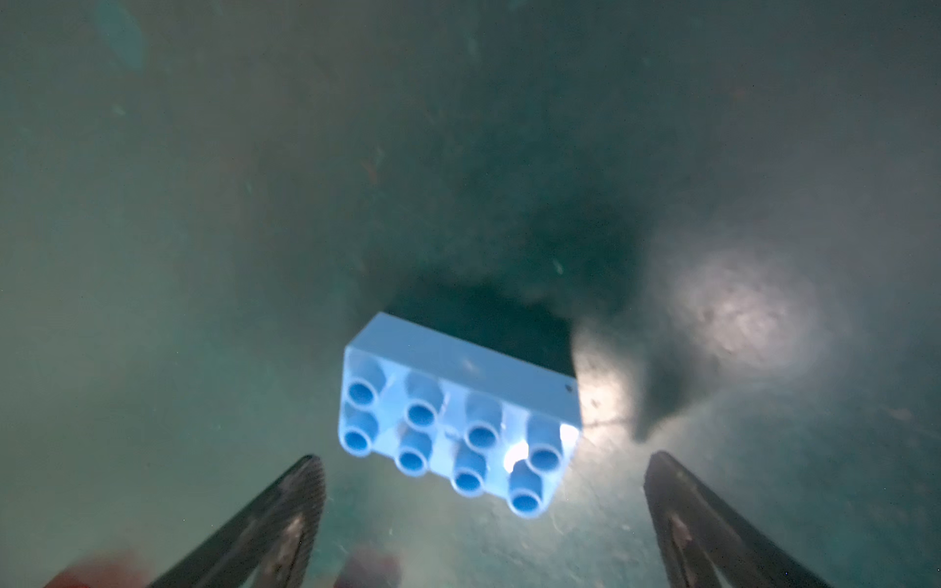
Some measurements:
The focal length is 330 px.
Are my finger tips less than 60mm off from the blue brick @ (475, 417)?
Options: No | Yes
Yes
